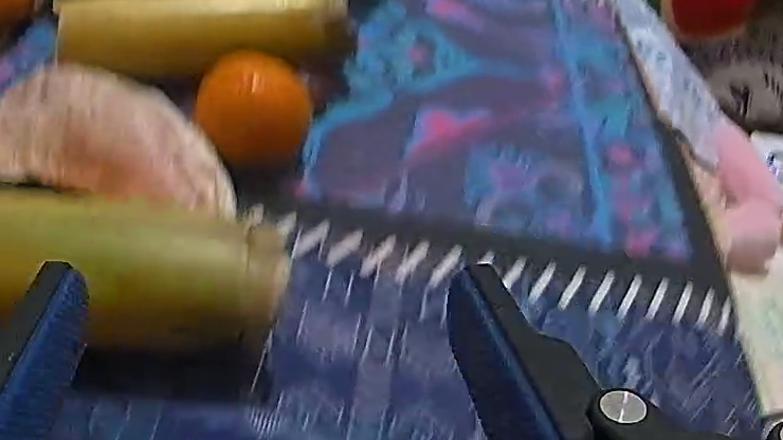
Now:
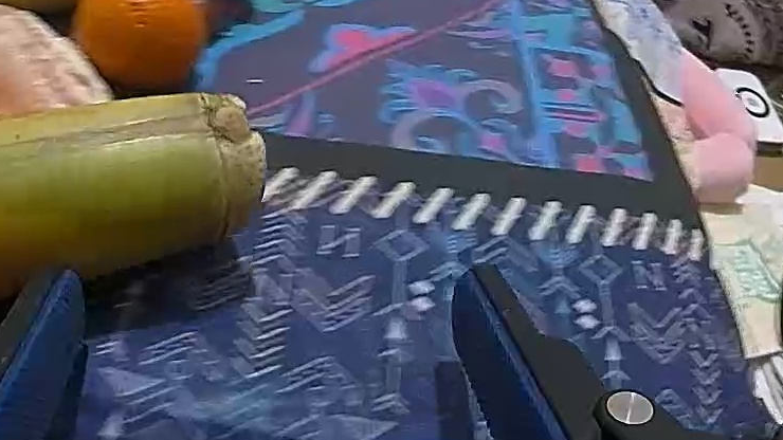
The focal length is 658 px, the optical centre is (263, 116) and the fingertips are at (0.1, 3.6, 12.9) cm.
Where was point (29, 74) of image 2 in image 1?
[159, 154]
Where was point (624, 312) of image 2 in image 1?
[662, 375]
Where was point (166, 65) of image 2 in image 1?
[280, 149]
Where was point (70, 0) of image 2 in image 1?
[187, 77]
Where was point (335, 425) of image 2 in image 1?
out of view
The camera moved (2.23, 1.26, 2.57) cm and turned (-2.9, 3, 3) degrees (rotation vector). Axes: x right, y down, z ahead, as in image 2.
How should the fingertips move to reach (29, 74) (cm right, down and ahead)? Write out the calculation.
In image 1: (159, 154)
Lens distortion: too large to triangulate
Depth ≈ 16.2 cm
Right of the camera ≈ -6.1 cm
Down from the camera ≈ -1.1 cm
From the fingertips = (right, down, depth) − fingertips = (-6.1, -1.1, 16.2) − (0.1, 3.6, 12.9) = (-6.2, -4.7, 3.3) cm
Would closing now pinch that exact spot? no
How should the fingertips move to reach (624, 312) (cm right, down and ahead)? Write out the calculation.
In image 1: (662, 375)
Lens distortion: too large to triangulate
Depth ≈ 13.3 cm
Right of the camera ≈ 8.5 cm
Down from the camera ≈ 4.6 cm
From the fingertips = (right, down, depth) − fingertips = (8.5, 4.6, 13.3) − (0.1, 3.6, 12.9) = (8.4, 1.0, 0.4) cm
Would closing now pinch that exact spot? no
